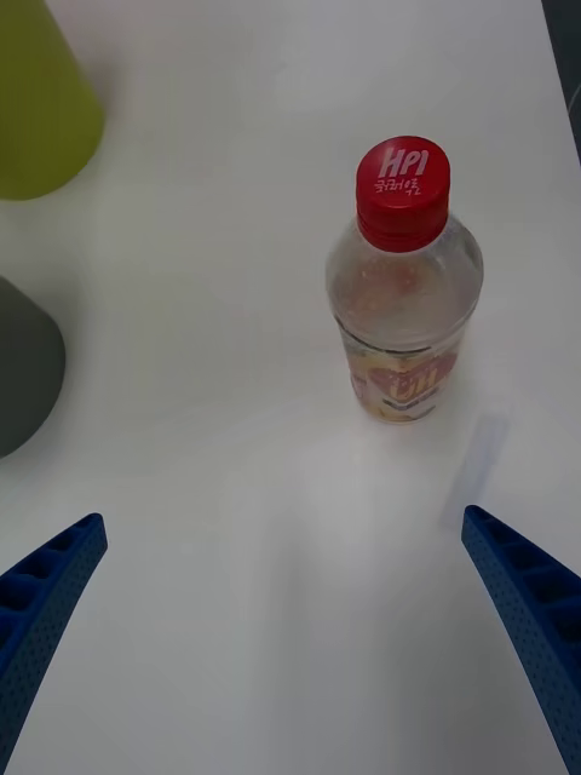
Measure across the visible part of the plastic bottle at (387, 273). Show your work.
True span ~ 6.4 cm
Opposite edges: (329, 255), (476, 302)
Apparent span = sqrt((476 - 329)**2 + (302 - 255)**2) = 154 px
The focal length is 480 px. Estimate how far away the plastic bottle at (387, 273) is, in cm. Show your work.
Depth = focal length * true span / apparent span = 480 * 6.4 / 154 = 19.9 cm
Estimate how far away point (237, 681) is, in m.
0.312
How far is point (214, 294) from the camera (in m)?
0.400
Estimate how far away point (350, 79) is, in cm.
43.4
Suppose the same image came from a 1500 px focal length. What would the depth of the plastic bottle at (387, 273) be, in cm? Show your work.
Depth = focal length * true span / apparent span = 1500 * 6.4 / 154 = 62.3 cm
